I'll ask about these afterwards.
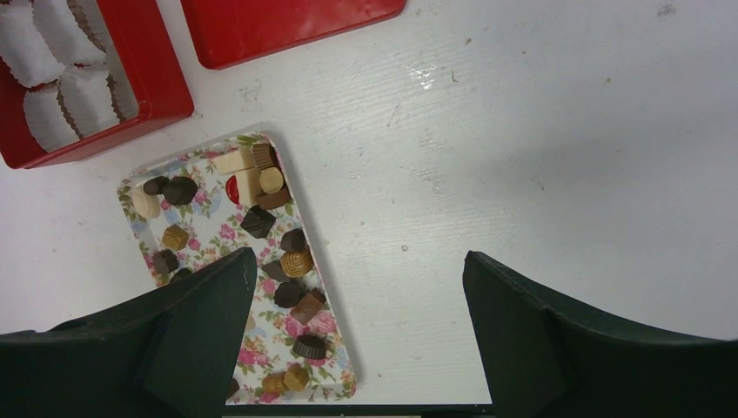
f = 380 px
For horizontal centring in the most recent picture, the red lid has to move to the right.
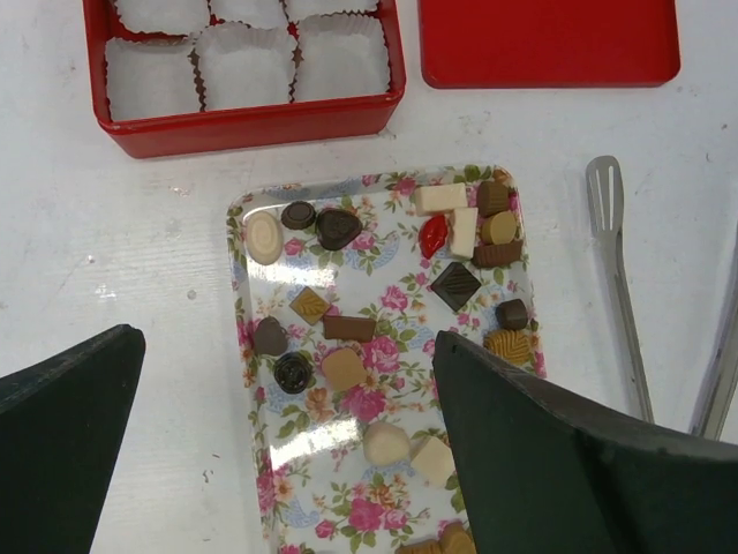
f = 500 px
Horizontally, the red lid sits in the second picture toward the right.
